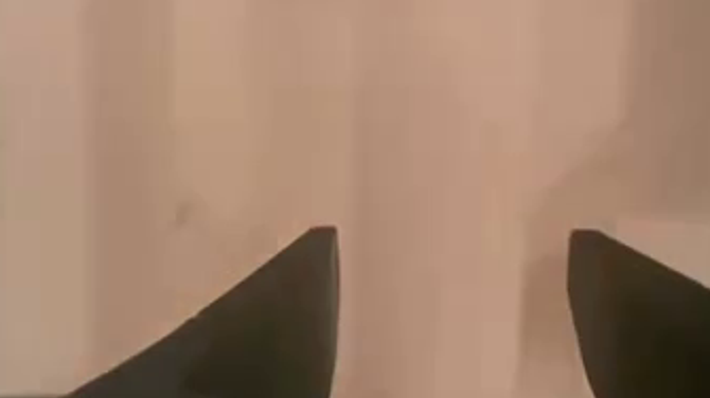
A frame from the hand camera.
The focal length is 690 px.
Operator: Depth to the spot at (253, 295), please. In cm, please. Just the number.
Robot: 8.2
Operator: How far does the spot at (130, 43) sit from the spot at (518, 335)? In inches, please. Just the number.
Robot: 10.2
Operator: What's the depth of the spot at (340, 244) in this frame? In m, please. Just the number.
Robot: 0.372
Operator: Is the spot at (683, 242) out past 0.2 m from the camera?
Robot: Yes.
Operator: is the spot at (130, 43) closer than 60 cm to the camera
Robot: Yes.
